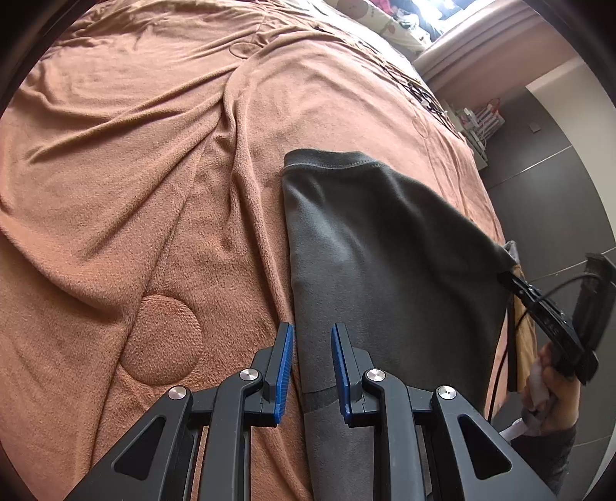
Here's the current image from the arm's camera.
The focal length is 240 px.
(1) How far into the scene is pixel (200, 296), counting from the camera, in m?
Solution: Roughly 0.128m.
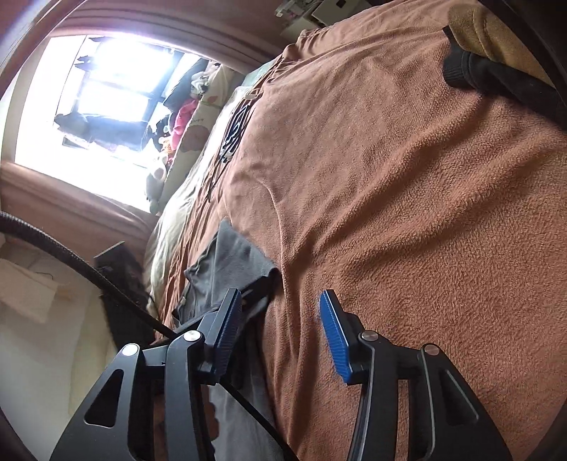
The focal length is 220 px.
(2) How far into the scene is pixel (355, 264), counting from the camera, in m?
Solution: Roughly 0.147m.
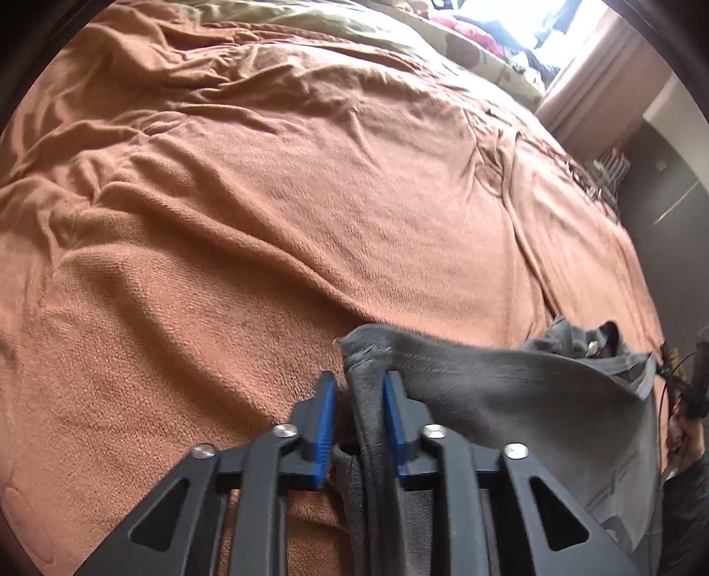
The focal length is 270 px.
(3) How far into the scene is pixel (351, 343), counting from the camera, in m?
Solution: Roughly 0.118m.
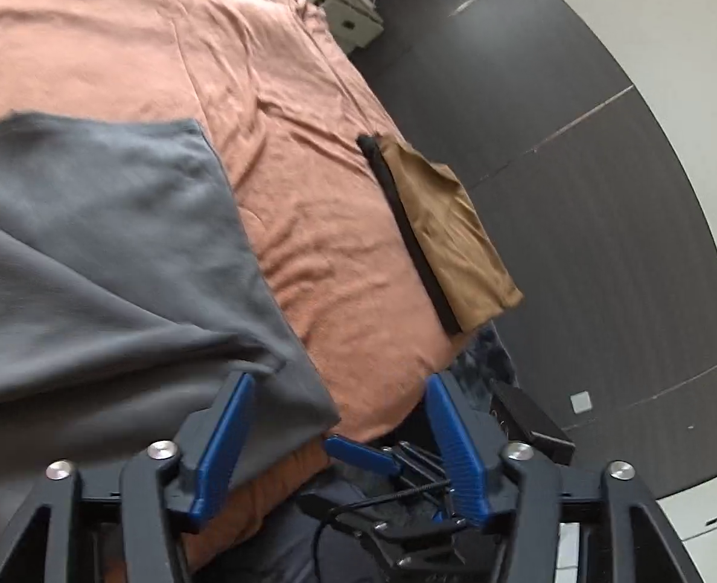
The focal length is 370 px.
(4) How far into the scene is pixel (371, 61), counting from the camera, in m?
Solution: Roughly 1.496m.
